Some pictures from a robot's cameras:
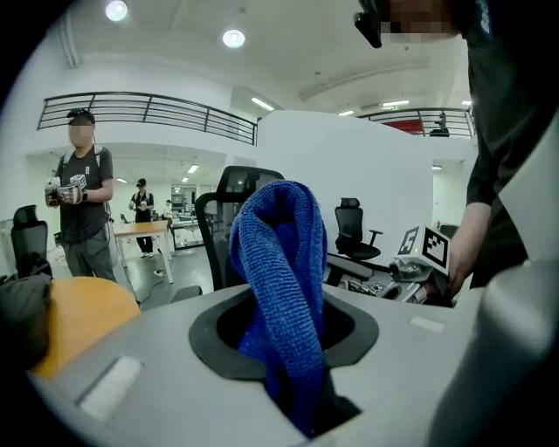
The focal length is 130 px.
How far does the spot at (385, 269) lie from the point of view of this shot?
Approximately 6 ft
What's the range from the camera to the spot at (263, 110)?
Approximately 14 ft
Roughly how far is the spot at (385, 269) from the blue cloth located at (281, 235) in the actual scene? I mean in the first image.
Approximately 8 ft
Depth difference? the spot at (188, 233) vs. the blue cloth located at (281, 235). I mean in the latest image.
Approximately 9 ft
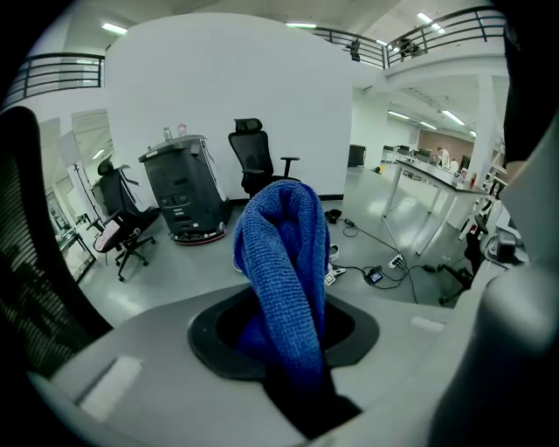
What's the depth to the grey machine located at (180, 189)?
Approximately 3 ft
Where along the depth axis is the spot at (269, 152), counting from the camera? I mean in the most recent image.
Approximately 5 ft
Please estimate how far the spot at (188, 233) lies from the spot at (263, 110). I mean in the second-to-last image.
Approximately 16 ft
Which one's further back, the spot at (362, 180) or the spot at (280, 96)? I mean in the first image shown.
The spot at (280, 96)
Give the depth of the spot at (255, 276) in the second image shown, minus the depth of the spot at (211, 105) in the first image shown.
-9 ft
